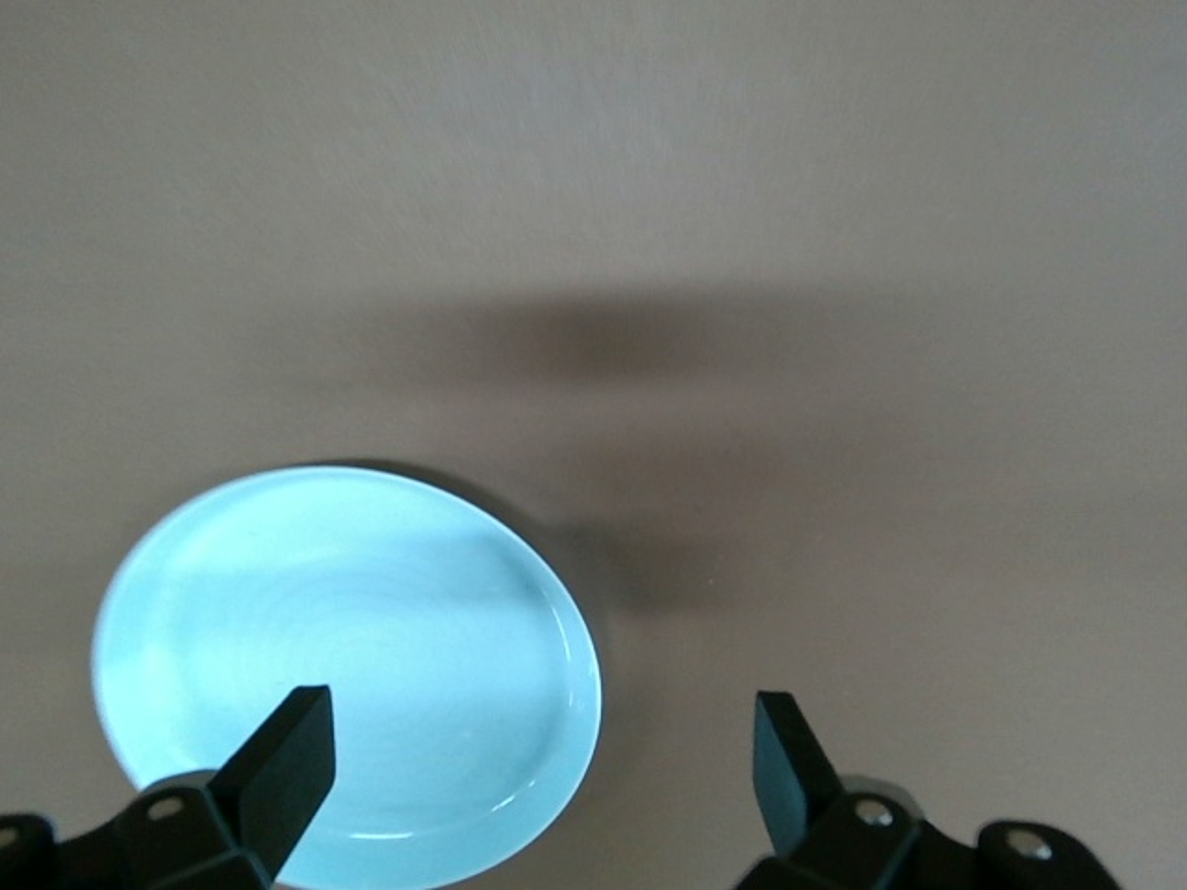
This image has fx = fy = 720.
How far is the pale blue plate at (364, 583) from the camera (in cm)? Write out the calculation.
Physical size ~ 18.8 cm
Opposite edges: (142, 541), (560, 809)
Size in pixels = sqrt((560 - 142)**2 + (809 - 541)**2) = 497 px
Distance from the camera = focal length * physical size / size in pixels = 720 * 18.8 / 497 = 27.2 cm
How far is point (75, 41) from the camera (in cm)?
21.9
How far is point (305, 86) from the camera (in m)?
0.224
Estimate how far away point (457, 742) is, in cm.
28.7
